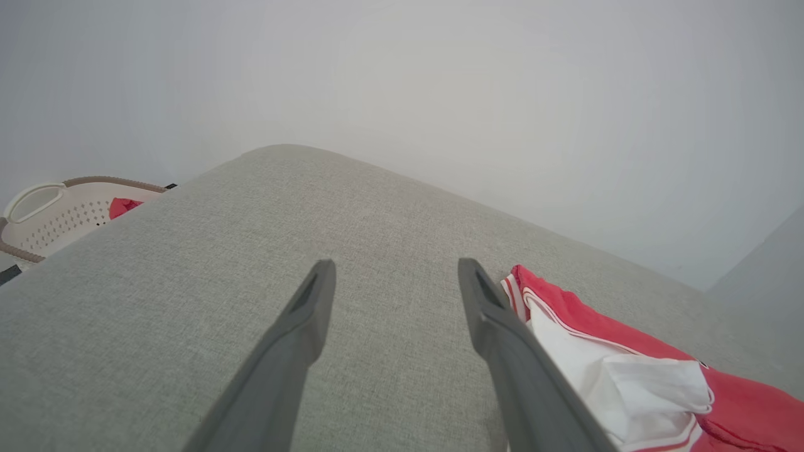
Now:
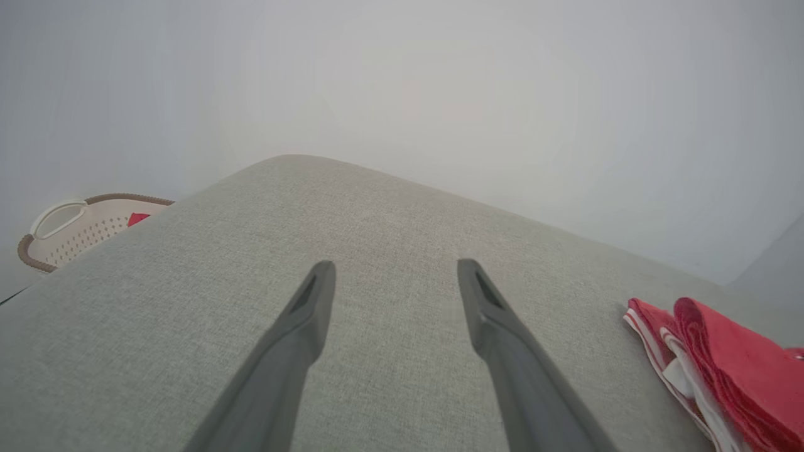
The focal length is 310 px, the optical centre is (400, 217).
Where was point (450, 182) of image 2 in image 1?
[445, 180]
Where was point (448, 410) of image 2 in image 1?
[451, 421]
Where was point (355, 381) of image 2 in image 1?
[358, 391]
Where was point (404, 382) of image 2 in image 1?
[408, 392]
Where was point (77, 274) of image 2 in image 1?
[61, 271]
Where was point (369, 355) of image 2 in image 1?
[372, 363]
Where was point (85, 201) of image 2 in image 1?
[63, 183]
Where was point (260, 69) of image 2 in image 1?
[254, 53]
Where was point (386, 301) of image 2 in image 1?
[388, 306]
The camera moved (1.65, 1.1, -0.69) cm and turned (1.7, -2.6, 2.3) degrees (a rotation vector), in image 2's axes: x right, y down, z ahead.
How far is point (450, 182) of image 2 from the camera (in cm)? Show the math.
Same point in image 1: (445, 180)
Lens distortion: small
With the camera's turn undone = (445, 180) rotated by (-1.7, 2.6, -2.3) degrees = (458, 187)
Disparity in x = 458 - 450 = 8 px, too small to triangulate
Depth by eye ≈ 68.1 cm
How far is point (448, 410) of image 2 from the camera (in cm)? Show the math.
Same point in image 1: (451, 421)
Lens distortion: small
With the camera's turn undone = (451, 421) rotated by (-1.7, 2.6, -2.3) degrees = (475, 434)
Disparity in x = 475 - 448 = 27 px
Pixels from centre = 475 - 400 = 75 px
Depth = (focal length · move right - pixels from centre · move ahead) / disparity = (310 · 1.65 - 75 · (-0.69)) / 27 = (511.5 - (-51.75)) / 27 = 563.25 / 27 = 20.9 cm
